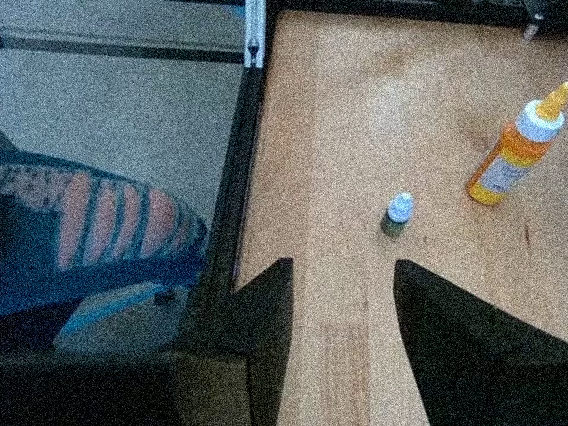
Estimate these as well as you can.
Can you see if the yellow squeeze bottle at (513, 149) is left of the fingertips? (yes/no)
No

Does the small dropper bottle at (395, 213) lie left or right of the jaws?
Right

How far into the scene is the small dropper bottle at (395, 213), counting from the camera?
Approx. 29.0 cm

